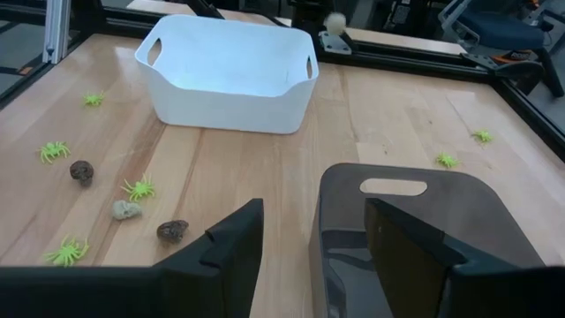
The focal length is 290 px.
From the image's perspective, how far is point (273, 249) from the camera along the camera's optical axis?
0.252m

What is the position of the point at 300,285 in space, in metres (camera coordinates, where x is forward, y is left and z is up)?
(0.233, -0.013, -0.102)

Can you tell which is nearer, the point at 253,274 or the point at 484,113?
the point at 253,274

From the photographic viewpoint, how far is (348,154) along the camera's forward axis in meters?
0.352

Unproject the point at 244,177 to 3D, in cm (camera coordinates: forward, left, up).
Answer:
(30.5, 4.2, -1.9)

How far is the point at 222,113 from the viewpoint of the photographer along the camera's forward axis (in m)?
0.332

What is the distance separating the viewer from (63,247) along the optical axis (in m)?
0.227

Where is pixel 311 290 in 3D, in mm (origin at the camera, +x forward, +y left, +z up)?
(231, -22, -105)

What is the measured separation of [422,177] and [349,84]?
280 millimetres

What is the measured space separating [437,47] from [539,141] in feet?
1.007

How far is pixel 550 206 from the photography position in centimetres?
33.6

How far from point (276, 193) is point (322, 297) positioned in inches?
5.00

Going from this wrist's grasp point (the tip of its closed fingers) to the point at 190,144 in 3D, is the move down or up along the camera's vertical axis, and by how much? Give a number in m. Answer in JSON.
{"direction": "up", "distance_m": 0.036}

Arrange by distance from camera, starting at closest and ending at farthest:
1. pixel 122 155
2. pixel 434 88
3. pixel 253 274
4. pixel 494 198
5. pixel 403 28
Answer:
pixel 253 274 → pixel 494 198 → pixel 122 155 → pixel 434 88 → pixel 403 28

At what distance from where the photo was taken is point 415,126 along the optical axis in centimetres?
41.3

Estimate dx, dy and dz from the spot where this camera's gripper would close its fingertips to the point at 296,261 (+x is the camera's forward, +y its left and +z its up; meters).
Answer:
(0.137, 0.000, -0.069)

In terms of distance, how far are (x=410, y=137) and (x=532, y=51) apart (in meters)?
2.960

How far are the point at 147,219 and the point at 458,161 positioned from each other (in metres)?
0.372

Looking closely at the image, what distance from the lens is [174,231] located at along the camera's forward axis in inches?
9.35

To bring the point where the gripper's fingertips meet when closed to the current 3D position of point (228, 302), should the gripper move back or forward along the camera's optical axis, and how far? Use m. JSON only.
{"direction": "back", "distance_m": 0.045}

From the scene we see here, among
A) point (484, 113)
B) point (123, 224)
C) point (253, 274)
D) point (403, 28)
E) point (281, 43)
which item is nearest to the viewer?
point (253, 274)

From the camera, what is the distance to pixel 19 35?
6.573ft

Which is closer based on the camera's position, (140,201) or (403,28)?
(140,201)

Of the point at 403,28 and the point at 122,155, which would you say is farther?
the point at 403,28

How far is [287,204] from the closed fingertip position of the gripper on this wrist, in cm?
18.1

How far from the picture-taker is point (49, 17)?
40.5 cm

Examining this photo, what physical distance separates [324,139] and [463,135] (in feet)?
0.709
